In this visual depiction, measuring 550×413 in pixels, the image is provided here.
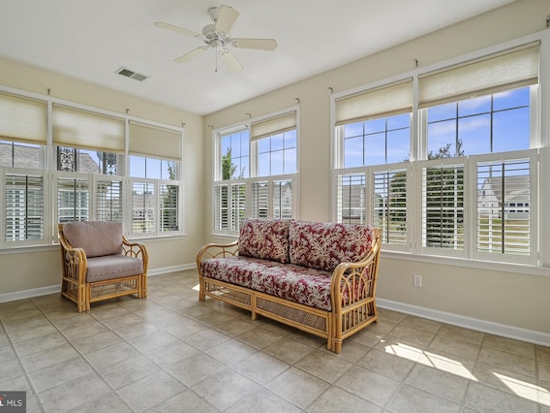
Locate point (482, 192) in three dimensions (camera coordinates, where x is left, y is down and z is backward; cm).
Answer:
(-193, -13, -280)

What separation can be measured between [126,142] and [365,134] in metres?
3.60

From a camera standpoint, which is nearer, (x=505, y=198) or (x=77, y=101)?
(x=505, y=198)

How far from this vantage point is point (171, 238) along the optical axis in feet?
17.1

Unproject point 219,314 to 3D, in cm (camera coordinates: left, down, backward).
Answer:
(61, 118, -323)

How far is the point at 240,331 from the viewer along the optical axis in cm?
280

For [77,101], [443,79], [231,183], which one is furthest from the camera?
[231,183]

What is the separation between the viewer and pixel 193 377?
2018mm

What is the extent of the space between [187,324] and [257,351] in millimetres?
910

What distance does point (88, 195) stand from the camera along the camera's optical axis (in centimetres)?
421

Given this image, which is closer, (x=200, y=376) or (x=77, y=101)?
(x=200, y=376)

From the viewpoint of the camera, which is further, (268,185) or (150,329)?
(268,185)

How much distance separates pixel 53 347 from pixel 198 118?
4362 mm

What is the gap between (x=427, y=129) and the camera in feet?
10.5

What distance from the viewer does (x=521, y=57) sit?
2.66 metres

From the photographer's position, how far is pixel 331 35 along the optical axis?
3100 mm

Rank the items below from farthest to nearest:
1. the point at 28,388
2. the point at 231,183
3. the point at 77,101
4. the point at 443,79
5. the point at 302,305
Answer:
the point at 231,183, the point at 77,101, the point at 443,79, the point at 302,305, the point at 28,388

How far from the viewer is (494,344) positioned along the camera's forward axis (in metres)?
2.54

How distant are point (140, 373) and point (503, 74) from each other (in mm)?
3914

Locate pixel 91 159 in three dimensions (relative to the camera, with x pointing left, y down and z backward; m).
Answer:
(2.72, -0.70, -4.33)

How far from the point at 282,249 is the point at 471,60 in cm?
271

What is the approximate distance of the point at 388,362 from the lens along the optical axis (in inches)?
88.8

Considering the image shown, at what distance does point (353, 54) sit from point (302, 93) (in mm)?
883
